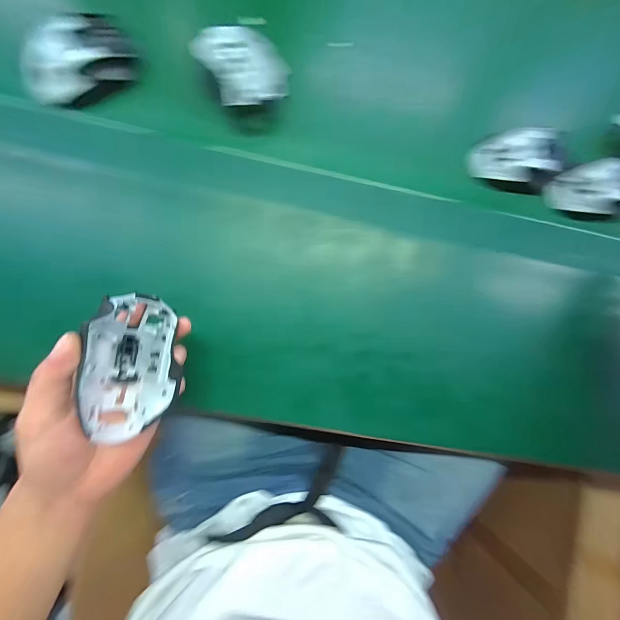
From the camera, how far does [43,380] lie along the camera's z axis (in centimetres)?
19.9

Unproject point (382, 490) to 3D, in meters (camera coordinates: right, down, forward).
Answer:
(0.105, 0.259, 0.414)

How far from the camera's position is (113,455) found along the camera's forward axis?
246 millimetres

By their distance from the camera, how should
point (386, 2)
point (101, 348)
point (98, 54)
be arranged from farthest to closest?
point (386, 2) > point (98, 54) > point (101, 348)

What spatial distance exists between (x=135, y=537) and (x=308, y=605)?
1.185ft

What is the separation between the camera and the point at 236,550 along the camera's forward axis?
293 mm

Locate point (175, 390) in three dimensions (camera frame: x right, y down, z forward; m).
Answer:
(-0.122, 0.073, 0.263)

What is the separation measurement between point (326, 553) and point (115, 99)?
1.840 feet

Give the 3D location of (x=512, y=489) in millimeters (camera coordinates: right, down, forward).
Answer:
(374, 330, 531)

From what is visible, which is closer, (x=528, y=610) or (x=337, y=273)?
(x=337, y=273)

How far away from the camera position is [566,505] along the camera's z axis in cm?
47.2

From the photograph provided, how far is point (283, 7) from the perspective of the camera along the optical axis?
64.2 centimetres

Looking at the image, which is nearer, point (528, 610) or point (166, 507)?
point (166, 507)

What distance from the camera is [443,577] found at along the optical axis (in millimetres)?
566

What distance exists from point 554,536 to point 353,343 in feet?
1.669

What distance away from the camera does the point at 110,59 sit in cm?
31.5

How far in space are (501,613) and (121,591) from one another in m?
0.626

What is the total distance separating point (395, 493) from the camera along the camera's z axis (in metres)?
0.409

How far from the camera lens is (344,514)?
34.6 cm

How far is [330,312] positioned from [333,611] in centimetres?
27.9

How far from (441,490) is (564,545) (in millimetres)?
280

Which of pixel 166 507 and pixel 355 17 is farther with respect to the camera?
pixel 355 17

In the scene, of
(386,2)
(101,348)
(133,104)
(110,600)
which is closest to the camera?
(101,348)
